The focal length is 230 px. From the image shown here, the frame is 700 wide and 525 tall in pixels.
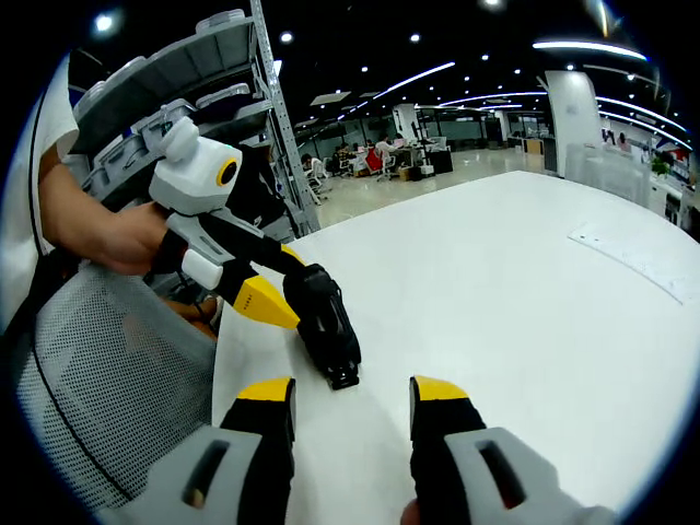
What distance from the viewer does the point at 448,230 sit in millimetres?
409

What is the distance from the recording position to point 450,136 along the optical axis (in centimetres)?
513.2

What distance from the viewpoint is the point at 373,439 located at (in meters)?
0.139

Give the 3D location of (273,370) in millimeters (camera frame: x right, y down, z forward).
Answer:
(-85, 106, 220)

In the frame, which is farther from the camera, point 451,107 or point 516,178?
point 451,107

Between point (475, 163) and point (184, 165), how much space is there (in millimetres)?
5604

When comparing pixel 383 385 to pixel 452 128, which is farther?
pixel 452 128

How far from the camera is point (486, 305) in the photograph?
0.740 feet

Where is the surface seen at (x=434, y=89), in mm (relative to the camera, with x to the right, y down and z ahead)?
(2250, -5076, 4698)

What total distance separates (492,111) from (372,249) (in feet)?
24.259

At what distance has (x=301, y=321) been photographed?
0.193 m

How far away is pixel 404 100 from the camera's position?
5038mm

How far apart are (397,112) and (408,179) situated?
92.63 inches

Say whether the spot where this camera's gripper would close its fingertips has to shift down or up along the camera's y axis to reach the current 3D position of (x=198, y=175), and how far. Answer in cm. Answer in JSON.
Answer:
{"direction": "up", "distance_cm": 13.6}

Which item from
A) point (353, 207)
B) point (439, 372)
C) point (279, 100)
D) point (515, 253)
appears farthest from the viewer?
point (353, 207)

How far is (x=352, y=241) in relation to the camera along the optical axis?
467 millimetres

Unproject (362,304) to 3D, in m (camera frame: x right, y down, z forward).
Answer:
(0.010, 0.042, 0.285)

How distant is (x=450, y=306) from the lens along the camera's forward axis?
0.792 feet

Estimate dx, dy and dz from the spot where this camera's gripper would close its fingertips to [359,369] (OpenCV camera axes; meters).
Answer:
(0.001, 0.030, 0.077)

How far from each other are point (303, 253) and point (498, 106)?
24.592 feet

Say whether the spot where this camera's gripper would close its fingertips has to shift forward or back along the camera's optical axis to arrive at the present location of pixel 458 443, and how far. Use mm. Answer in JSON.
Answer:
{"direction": "back", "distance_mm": 76}

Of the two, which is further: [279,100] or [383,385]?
[279,100]

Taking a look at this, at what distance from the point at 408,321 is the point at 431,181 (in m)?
4.425

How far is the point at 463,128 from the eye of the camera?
5.018m

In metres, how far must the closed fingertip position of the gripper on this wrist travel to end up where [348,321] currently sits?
0.075

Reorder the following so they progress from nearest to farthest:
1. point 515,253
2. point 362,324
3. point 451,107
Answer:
point 362,324 < point 515,253 < point 451,107

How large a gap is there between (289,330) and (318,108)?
657.7cm
